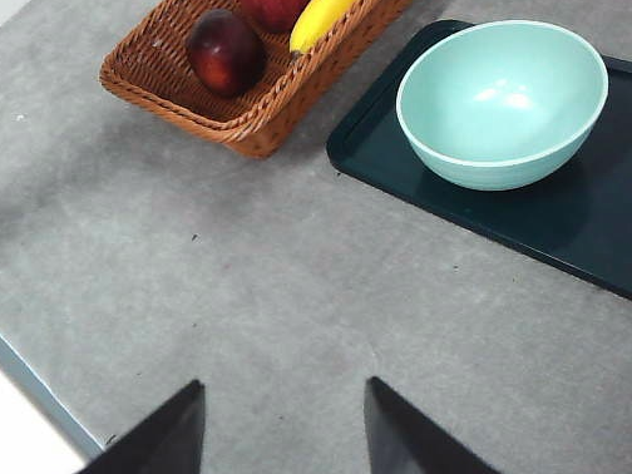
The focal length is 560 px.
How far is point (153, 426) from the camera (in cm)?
9.9
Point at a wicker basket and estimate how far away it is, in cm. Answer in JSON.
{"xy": [148, 72], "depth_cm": 51.8}
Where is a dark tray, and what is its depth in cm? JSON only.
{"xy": [596, 220], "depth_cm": 34.2}
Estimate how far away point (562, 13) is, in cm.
44.0
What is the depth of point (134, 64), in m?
0.51
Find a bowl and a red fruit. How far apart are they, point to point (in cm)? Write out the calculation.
Bowl: at (502, 100), depth ≈ 39.8 cm
Red fruit: at (226, 53), depth ≈ 46.1 cm
Offset across the image ≈ 20.8 cm
Depth offset = 46.1 - 39.8 = 6.3 cm
Straight-line distance = sqrt(offset across the image^2 + depth offset^2) = sqrt(20.8^2 + 6.3^2) = 21.7 cm
